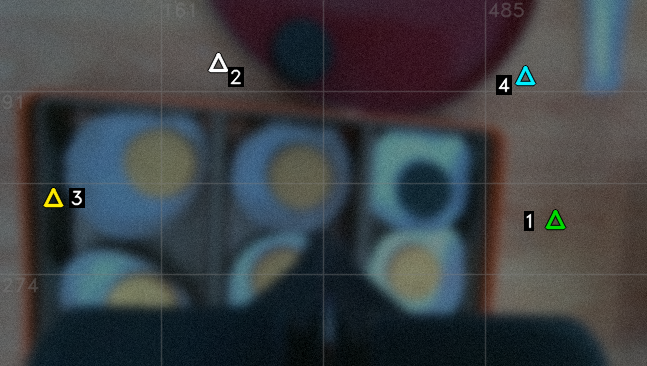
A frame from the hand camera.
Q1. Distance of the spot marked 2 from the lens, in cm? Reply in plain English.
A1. About 29.6 centimeters from the camera.

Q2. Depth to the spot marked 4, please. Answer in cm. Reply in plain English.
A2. 36.5 centimeters, roughly.

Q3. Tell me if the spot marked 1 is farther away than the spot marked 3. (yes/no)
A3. Yes

